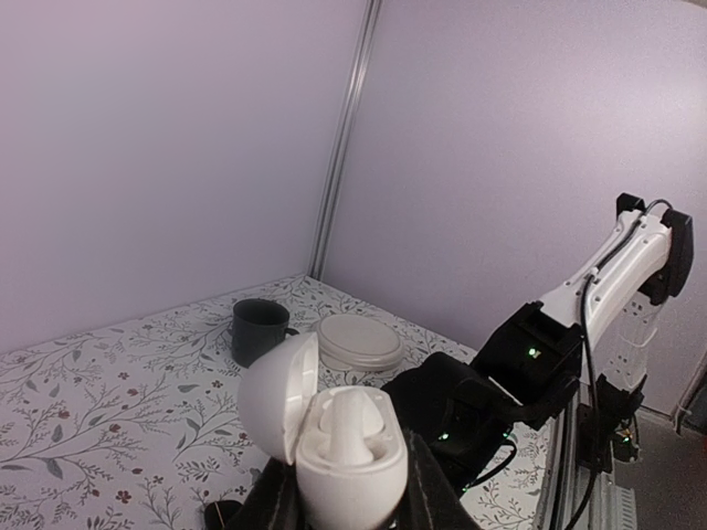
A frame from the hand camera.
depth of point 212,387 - 50.2 centimeters.
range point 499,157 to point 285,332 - 57.6 centimeters.
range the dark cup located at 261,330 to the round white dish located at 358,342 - 20.5 centimeters.
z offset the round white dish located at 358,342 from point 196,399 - 20.9 centimeters.
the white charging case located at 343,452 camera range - 6.6 centimeters.
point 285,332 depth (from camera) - 57.6 centimeters.
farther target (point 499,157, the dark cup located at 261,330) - Point 499,157.
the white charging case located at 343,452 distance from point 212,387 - 50.2 centimeters.
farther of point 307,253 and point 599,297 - Point 307,253.
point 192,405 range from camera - 45.5 centimeters.
